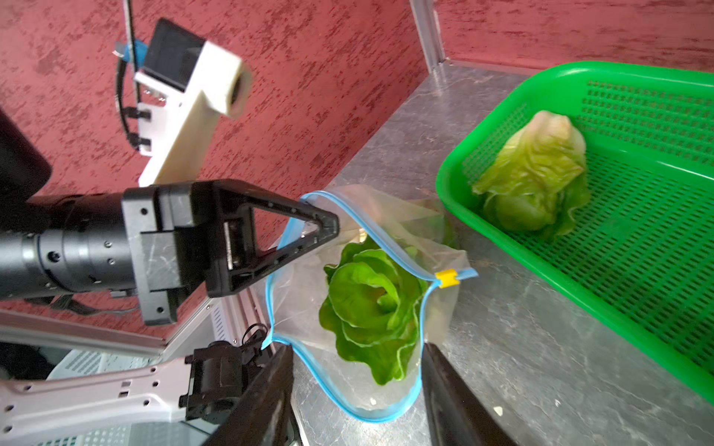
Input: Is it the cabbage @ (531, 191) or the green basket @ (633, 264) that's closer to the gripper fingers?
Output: cabbage
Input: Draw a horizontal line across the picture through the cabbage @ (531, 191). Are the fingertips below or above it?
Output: below
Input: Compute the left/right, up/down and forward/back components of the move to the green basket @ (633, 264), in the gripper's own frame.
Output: right: 12.7 inches, down: 3.3 inches, forward: 6.9 inches
